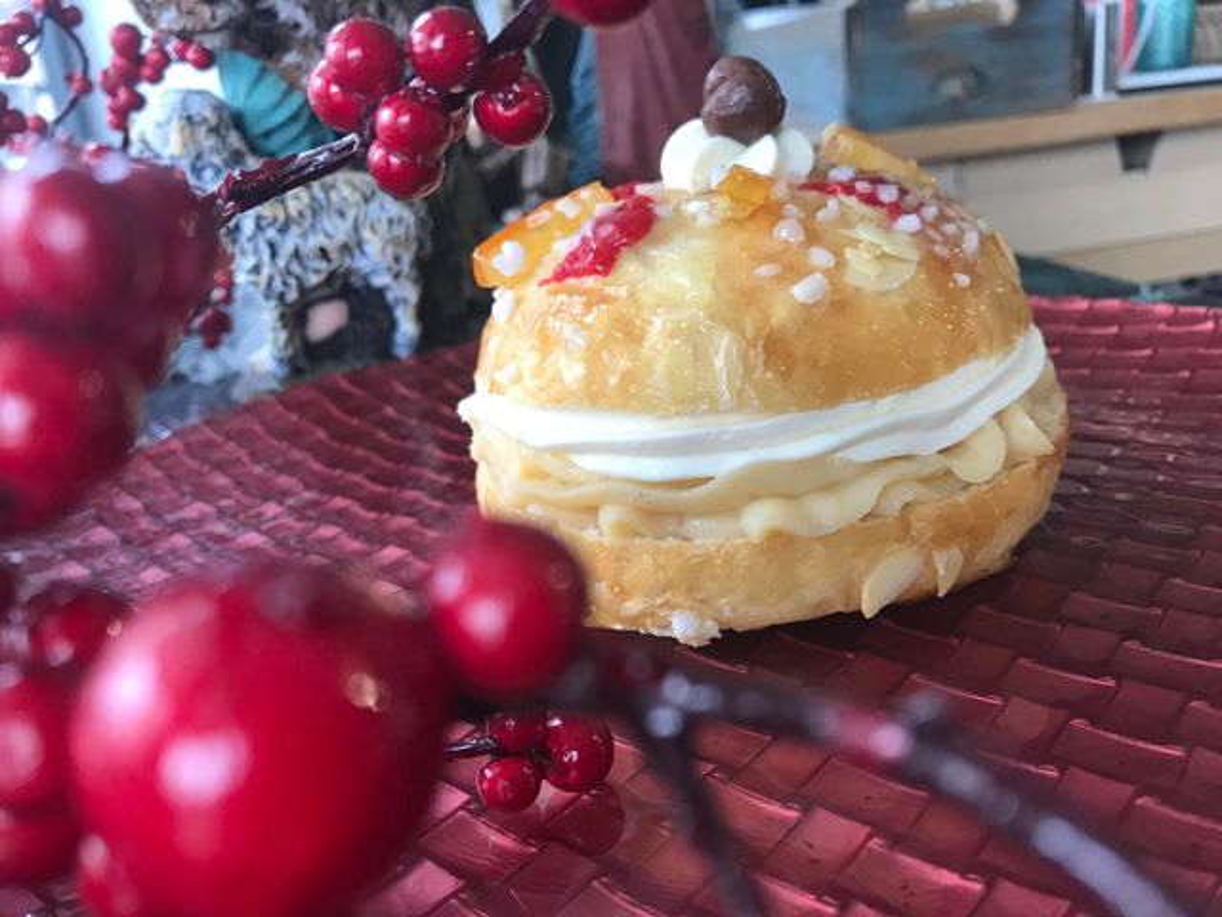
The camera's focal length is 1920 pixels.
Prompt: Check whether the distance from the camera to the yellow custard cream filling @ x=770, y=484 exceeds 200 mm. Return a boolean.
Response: true

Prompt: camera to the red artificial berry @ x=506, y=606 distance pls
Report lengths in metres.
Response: About 0.165 m from the camera.

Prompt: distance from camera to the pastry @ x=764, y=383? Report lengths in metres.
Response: 0.297 m.

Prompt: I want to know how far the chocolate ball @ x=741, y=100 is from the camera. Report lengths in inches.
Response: The chocolate ball @ x=741, y=100 sits about 12.9 in away.

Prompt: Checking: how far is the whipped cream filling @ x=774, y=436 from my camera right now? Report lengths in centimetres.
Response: About 29.9 cm.

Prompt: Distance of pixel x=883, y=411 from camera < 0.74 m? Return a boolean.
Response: true

